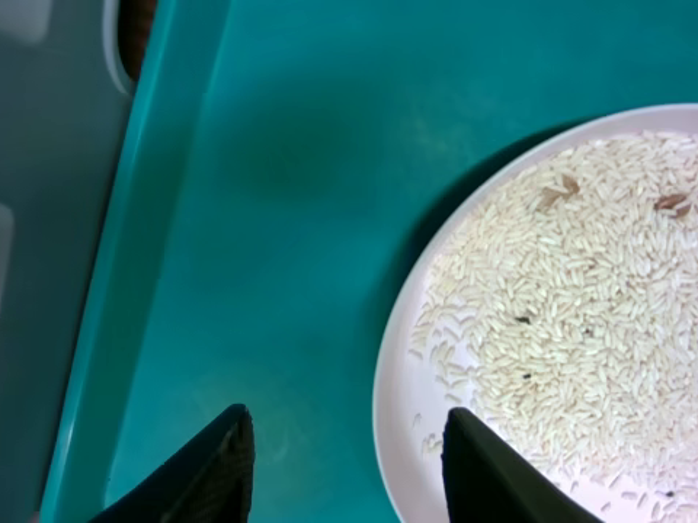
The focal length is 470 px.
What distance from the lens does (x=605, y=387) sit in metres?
0.168

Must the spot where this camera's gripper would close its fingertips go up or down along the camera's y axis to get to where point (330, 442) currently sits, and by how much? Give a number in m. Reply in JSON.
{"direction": "down", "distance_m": 0.034}

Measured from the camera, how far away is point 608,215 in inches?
6.24

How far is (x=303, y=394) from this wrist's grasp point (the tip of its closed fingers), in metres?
0.081

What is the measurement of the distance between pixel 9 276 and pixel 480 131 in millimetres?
144

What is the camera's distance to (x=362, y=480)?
0.181 metres

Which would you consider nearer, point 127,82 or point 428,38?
point 127,82

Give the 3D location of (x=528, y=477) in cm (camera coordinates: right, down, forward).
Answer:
(2.5, 3.0, 6.5)

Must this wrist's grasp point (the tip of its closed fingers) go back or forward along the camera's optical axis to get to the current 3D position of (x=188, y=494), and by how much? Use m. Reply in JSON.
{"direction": "back", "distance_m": 0.034}

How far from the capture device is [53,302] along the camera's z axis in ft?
0.439

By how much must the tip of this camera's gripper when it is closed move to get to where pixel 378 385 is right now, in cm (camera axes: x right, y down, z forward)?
(1.1, 0.8, 6.6)

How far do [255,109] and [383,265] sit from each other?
6.8 centimetres

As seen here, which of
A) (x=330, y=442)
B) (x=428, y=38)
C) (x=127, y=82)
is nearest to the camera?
(x=127, y=82)

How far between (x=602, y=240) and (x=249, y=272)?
122 mm

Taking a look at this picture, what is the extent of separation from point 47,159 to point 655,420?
214mm

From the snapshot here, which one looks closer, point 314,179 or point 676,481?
point 314,179

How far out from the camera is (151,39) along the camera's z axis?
134 mm

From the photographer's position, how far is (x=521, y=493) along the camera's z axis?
0.060m

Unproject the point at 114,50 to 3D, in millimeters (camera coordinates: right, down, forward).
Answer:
(-63, -57, 124)

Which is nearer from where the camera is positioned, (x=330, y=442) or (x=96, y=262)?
(x=96, y=262)

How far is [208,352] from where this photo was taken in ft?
0.553

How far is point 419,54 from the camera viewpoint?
0.155 metres

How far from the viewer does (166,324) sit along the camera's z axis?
0.166 meters

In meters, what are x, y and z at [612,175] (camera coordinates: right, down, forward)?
(0.088, -0.029, 0.156)

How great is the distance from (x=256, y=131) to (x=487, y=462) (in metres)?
0.125

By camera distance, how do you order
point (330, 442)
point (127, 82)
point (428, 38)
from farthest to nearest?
point (330, 442) → point (428, 38) → point (127, 82)
